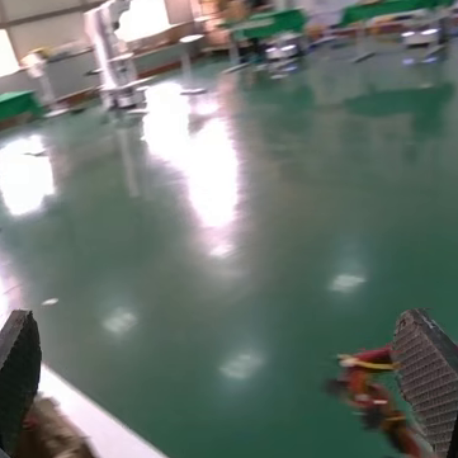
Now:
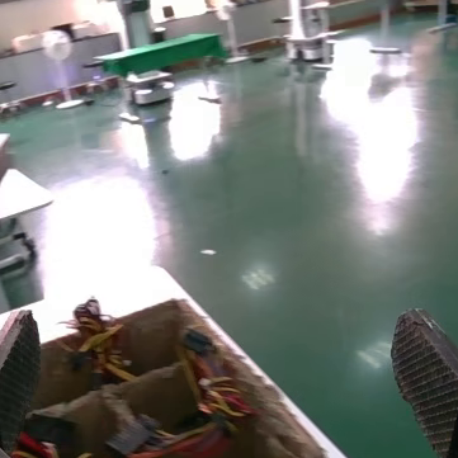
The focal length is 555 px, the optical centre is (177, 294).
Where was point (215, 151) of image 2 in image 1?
[48, 203]
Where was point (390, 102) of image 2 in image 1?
[204, 136]
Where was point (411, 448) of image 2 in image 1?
[264, 444]
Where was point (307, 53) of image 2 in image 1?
[122, 101]
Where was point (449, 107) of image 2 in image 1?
[253, 136]
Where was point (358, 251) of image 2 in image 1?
[201, 275]
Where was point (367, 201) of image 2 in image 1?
[200, 228]
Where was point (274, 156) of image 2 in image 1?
[105, 200]
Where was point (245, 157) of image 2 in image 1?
[78, 205]
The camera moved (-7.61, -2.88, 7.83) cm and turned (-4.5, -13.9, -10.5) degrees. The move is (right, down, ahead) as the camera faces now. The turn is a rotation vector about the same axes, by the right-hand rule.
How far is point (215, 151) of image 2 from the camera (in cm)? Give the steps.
Same point in image 1: (48, 203)
Lens distortion: small
With the camera's turn undone = (48, 203) rotated by (4.5, 13.9, 10.5) degrees = (206, 150)
Parallax in x = 206 - 215 = -9 px, too small to triangulate
Depth by eye ≈ 452.1 cm
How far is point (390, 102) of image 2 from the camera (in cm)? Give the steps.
Same point in image 1: (204, 136)
Lens distortion: small
With the camera's turn undone = (204, 136) rotated by (4.5, 13.9, 10.5) degrees = (381, 100)
Parallax in x = 381 - 390 = -9 px, too small to triangulate
Depth by eye ≈ 491.9 cm
